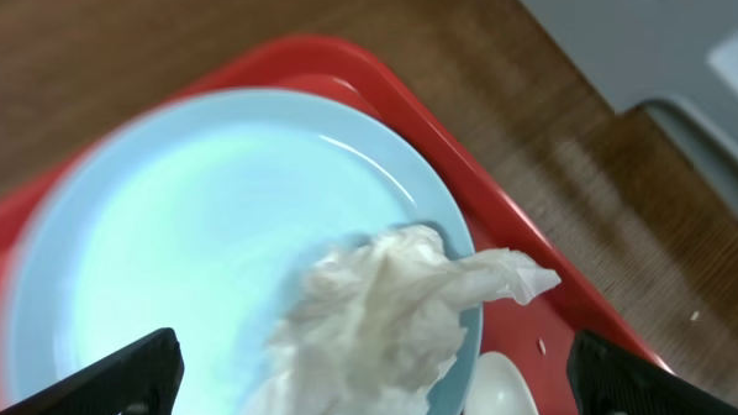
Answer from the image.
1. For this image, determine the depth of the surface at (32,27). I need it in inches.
Roughly 8.1 in
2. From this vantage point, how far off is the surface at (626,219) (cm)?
Roughly 21.4 cm
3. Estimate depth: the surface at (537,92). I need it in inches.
Roughly 9.1 in
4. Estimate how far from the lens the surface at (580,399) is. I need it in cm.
Roughly 8.9 cm
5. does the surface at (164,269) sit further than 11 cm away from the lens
Yes
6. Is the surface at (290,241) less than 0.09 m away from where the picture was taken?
No
